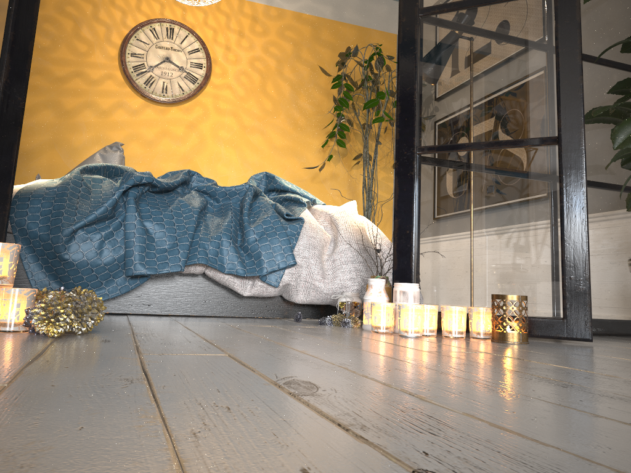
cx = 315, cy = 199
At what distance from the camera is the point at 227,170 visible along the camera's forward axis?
4.53 metres

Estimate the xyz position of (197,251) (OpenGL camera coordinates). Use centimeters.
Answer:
(-45, -20, -209)

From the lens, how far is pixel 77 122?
4.19m

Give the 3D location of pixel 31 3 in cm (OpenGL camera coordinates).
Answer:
(-86, 59, -165)

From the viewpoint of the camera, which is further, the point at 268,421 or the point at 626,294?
the point at 626,294

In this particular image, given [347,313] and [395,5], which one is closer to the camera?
[347,313]

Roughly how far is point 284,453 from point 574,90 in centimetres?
175

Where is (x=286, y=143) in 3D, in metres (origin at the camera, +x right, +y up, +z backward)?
(-0.25, 0.48, -4.75)

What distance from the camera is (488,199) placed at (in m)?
1.89

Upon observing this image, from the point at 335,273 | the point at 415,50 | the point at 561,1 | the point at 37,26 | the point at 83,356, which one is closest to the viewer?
the point at 83,356

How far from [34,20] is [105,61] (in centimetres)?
283

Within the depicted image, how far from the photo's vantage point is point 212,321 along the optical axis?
1.97m

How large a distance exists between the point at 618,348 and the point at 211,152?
11.5ft

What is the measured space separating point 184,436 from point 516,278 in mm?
1561

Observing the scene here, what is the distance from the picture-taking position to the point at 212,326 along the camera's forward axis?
1699mm

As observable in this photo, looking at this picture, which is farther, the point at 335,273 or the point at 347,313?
the point at 335,273

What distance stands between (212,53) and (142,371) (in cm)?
417

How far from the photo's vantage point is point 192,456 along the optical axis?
1.31ft

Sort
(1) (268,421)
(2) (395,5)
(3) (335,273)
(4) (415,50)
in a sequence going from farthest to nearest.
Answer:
1. (2) (395,5)
2. (3) (335,273)
3. (4) (415,50)
4. (1) (268,421)

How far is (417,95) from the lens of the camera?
206 centimetres

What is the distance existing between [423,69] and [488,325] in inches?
38.4

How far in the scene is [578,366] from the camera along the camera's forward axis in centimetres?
108

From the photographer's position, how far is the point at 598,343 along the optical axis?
176 cm
